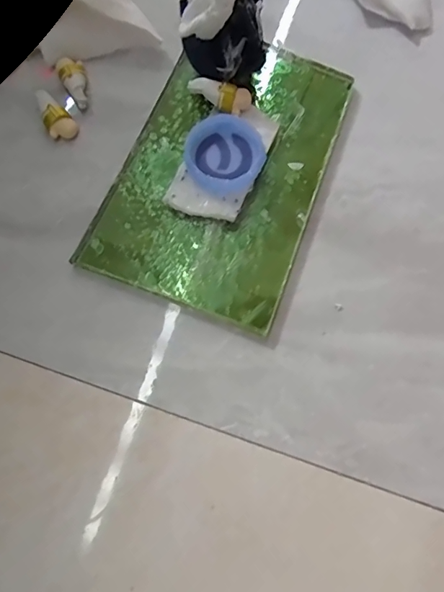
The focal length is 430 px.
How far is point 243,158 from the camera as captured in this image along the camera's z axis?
146 mm

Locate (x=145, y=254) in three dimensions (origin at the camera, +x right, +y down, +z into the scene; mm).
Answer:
(-25, -14, 141)

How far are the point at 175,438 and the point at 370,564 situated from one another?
6.8cm

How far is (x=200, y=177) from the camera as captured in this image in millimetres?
144

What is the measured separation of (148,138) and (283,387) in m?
0.10

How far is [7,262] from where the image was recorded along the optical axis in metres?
0.15

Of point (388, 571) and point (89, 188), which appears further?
point (89, 188)

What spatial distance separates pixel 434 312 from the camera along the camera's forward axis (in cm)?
14.1

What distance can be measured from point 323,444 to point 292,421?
1.2cm

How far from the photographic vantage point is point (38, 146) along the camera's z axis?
156 millimetres

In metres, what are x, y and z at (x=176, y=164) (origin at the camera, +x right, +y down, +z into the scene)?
(-0.016, -0.045, 0.147)

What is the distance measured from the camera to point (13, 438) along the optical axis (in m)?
0.13

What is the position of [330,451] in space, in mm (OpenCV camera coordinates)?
(34, 48, 132)

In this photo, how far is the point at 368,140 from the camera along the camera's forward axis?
156 mm

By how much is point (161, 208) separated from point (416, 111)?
0.336ft

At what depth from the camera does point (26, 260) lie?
14.6 cm

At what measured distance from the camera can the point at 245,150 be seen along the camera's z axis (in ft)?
0.48

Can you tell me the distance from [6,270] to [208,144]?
0.08 metres

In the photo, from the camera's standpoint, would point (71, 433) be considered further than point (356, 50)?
No

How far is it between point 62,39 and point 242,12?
7.1 cm
